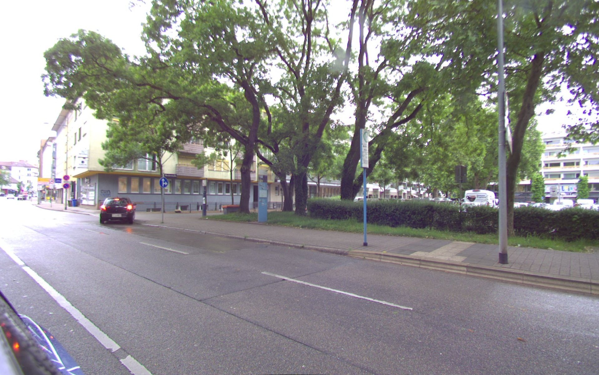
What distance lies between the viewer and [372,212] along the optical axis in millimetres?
14973

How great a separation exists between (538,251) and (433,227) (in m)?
5.27

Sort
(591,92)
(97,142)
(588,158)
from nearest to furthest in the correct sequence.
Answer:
(591,92) → (97,142) → (588,158)

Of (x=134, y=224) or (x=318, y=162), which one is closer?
(x=134, y=224)

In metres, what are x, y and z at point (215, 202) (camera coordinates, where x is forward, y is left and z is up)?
(43.09, 11.05, -2.12)

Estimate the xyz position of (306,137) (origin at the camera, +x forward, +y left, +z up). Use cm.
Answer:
(1979, -77, 304)

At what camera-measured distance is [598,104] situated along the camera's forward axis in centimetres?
1347

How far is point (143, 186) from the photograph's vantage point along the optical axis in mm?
35626

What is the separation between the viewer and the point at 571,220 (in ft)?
34.2

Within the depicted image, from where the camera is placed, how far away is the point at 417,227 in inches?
538

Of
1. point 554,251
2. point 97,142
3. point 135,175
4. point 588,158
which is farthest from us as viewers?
point 588,158

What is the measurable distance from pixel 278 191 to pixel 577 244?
1800 inches

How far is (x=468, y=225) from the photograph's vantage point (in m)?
12.4

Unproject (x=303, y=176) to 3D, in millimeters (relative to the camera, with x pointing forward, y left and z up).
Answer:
(20272, -584, 610)

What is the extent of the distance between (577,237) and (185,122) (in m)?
23.4

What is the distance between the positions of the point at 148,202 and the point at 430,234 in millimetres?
33135

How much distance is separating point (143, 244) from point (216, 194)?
111ft

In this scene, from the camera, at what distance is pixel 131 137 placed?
22.1 meters

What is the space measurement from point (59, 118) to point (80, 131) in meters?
26.7

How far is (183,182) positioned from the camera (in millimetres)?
39508

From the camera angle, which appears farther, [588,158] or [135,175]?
[588,158]

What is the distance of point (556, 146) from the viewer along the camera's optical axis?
7978cm

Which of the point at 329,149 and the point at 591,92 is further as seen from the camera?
the point at 329,149
